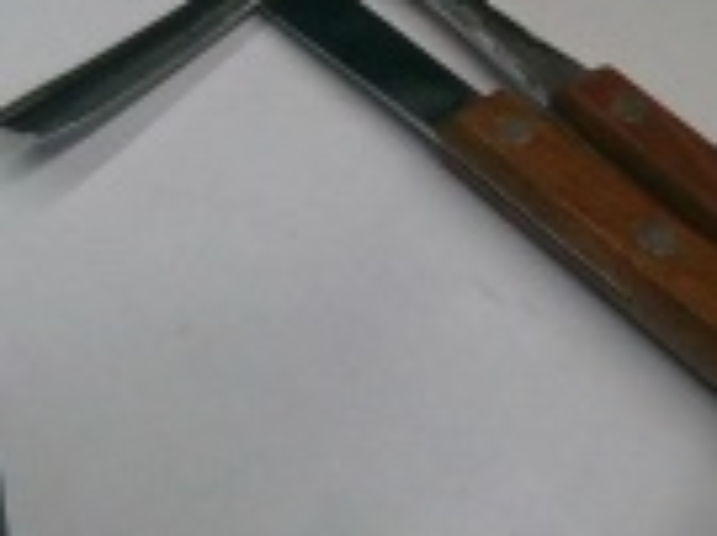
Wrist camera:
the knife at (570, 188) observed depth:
16 centimetres
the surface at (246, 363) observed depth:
15 centimetres
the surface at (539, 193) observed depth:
16 centimetres
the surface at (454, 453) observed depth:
15 centimetres
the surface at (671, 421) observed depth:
15 centimetres
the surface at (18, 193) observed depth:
17 centimetres
